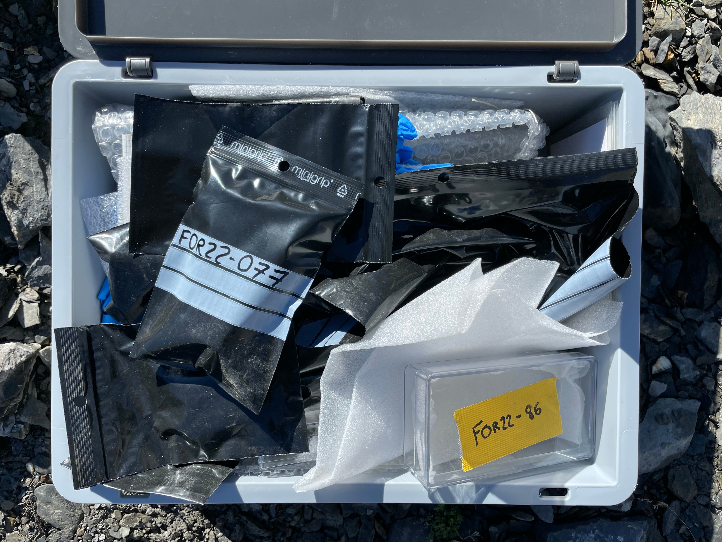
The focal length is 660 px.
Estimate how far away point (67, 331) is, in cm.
44.7
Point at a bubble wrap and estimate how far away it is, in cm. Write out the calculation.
Pixel: (340, 90)
Opposite edges: (190, 87), (522, 105)
Apparent size = sqrt((522 - 190)^2 + (105 - 87)^2) = 332 px
Actual size: about 22.6 cm
Distance = focal length * actual size / apparent size = 660 * 22.6 / 332 = 44.9 cm
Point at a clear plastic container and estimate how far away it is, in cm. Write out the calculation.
Pixel: (483, 386)
Opposite edges: (403, 429), (596, 397)
Apparent size = sqrt((596 - 403)^2 + (429 - 397)^2) = 196 px
Actual size: about 13.2 cm
Distance = focal length * actual size / apparent size = 660 * 13.2 / 196 = 44.4 cm
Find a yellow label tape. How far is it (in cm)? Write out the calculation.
Pixel: (508, 423)
Opposite edges: (462, 444), (557, 399)
Apparent size = sqrt((557 - 462)^2 + (444 - 399)^2) = 105 px
Actual size: about 7.1 cm
Distance = focal length * actual size / apparent size = 660 * 7.1 / 105 = 44.6 cm
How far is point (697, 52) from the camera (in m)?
0.630
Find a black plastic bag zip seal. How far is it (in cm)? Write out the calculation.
Pixel: (275, 126)
Opposite edges: (134, 159), (394, 165)
Apparent size = sqrt((394 - 134)^2 + (165 - 159)^2) = 260 px
Actual size: about 17.2 cm
Distance = focal length * actual size / apparent size = 660 * 17.2 / 260 = 43.7 cm
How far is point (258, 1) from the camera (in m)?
0.451
